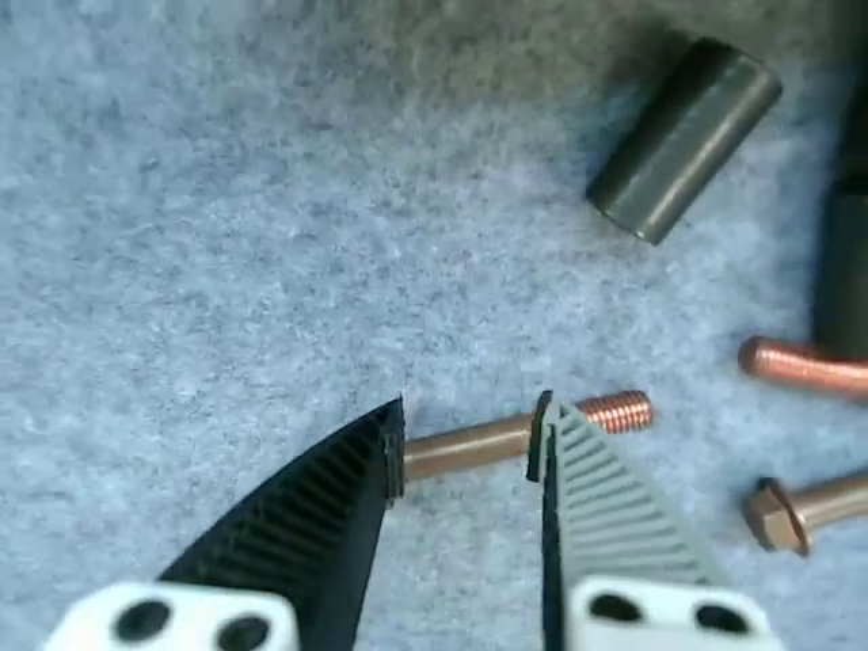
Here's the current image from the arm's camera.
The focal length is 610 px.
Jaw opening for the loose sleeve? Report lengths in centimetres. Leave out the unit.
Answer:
1.7
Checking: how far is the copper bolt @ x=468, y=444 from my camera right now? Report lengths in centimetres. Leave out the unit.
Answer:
14.5
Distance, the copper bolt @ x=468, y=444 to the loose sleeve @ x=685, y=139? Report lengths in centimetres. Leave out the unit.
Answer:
8.0
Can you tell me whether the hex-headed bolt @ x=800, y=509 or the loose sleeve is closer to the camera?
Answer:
loose sleeve
